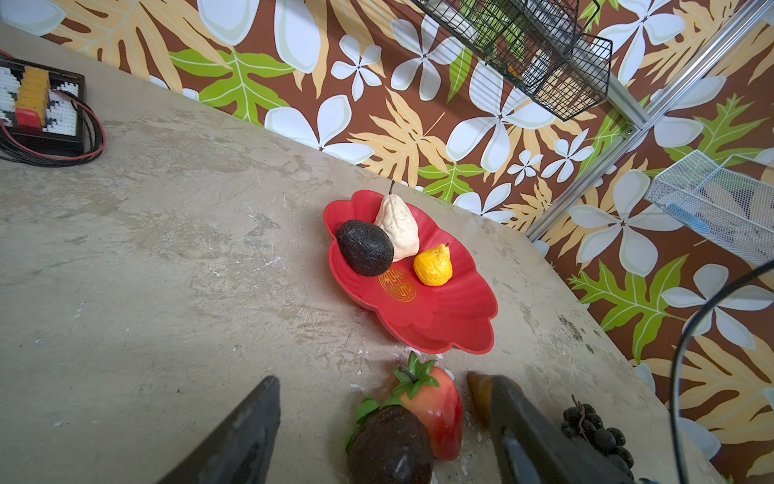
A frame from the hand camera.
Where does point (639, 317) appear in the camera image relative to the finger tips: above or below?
above
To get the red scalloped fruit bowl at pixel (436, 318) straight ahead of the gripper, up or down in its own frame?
down
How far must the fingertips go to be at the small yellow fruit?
around 11.7 inches
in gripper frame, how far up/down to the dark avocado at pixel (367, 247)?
2.5 inches down
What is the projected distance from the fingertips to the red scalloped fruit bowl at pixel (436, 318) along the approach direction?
around 8.7 inches
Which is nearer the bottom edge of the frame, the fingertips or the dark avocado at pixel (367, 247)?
the fingertips
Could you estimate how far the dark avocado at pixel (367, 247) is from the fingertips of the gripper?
around 9.0 inches
